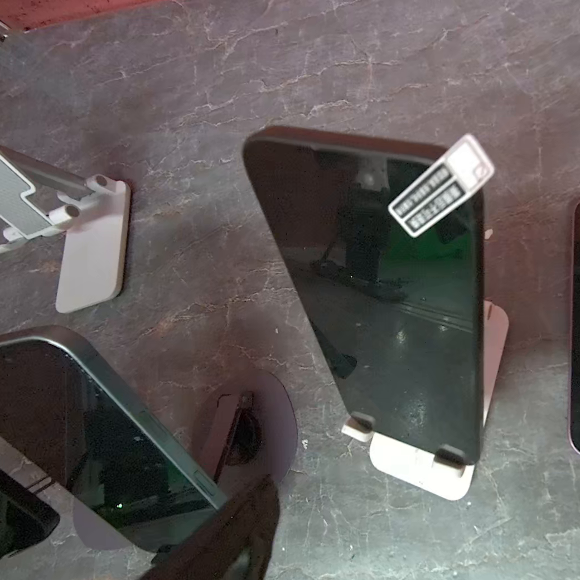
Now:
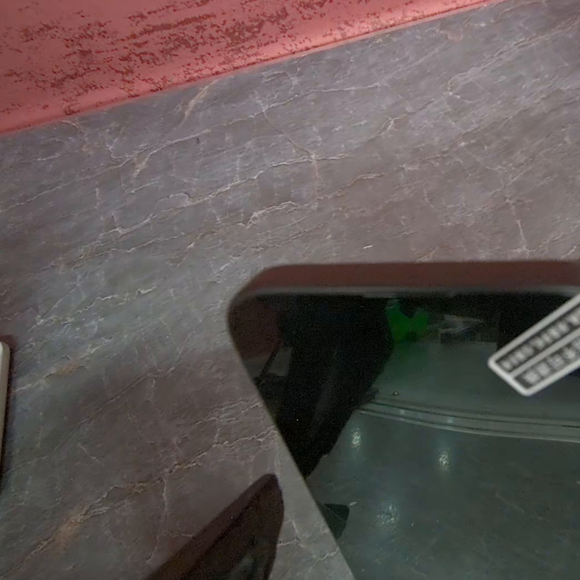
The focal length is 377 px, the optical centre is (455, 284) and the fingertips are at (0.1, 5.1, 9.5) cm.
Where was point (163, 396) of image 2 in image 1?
[232, 245]
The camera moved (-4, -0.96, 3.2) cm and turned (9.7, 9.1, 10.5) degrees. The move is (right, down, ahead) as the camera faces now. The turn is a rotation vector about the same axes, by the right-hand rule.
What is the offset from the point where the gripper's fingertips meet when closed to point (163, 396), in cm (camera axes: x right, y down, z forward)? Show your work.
Match in image 1: (232, 245)
Lens distortion: small, but non-square pixels can throw off triangulation
Depth by eye ~ 24.6 cm
Right of the camera ~ -19.1 cm
Down from the camera ~ 6.8 cm
From the fingertips = (right, down, depth) - fingertips = (-19.1, 6.8, 24.6) - (0.1, 5.1, 9.5) = (-19.2, 1.7, 15.1) cm
Between the fingers? no
